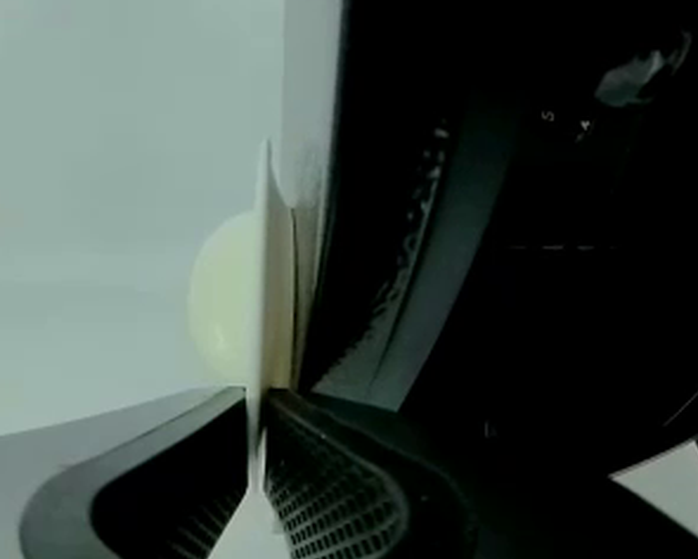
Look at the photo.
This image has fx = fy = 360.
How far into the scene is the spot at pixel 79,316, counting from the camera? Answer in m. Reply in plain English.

Seen from the camera, the spot at pixel 79,316 lies at a depth of 0.645 meters.

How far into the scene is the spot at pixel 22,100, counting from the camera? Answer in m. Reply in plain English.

Seen from the camera, the spot at pixel 22,100 lies at a depth of 0.362 meters.

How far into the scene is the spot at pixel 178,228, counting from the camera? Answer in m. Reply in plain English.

Seen from the camera, the spot at pixel 178,228 lies at a depth of 0.580 meters.

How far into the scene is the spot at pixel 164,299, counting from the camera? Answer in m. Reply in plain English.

Seen from the camera, the spot at pixel 164,299 lies at a depth of 0.710 meters.

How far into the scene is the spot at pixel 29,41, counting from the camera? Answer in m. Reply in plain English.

Seen from the camera, the spot at pixel 29,41 lies at a depth of 0.306 meters.

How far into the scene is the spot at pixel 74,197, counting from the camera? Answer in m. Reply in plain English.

Seen from the camera, the spot at pixel 74,197 lies at a depth of 0.499 meters.

